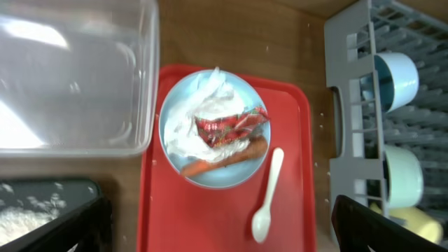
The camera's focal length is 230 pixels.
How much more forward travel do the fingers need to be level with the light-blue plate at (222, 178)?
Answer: about 207 millimeters
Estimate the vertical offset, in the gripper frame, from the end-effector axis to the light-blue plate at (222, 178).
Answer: down: 151 millimeters
